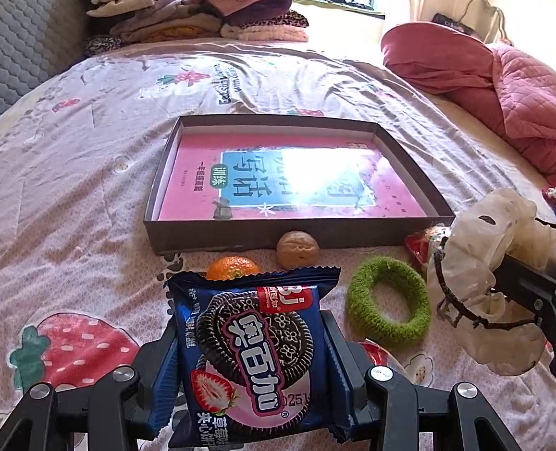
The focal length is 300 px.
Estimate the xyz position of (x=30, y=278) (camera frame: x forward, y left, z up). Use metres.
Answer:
(0.193, 0.219, -0.044)

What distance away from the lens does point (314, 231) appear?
0.249 meters

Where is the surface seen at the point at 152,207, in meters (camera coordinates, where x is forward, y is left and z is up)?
(0.248, 0.112, 0.017)

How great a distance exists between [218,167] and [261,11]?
103.4cm

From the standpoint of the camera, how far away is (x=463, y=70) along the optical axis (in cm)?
68.3

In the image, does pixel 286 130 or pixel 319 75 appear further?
pixel 319 75

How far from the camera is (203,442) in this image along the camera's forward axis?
0.075m

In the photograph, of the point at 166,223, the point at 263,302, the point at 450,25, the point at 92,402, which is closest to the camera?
the point at 92,402

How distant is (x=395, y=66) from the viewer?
31.57 inches

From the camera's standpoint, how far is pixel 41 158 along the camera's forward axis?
1.063 feet

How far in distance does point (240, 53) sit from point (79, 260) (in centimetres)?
76.7

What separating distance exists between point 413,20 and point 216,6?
7.645 feet

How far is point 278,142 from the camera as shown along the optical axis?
1.307 feet

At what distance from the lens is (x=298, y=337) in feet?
0.309

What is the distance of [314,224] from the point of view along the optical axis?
24.5 cm

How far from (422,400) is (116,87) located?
0.694 m

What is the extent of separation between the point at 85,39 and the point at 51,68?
12.28 inches

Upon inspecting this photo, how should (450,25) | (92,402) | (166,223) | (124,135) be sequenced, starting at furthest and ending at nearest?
(450,25), (124,135), (166,223), (92,402)

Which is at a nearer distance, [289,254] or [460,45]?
[289,254]

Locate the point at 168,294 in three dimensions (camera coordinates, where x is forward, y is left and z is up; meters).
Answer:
(0.207, 0.082, -0.051)

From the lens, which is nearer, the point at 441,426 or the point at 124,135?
the point at 441,426

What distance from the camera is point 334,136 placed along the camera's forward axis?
42.7 centimetres

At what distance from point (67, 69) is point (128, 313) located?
1.146 m
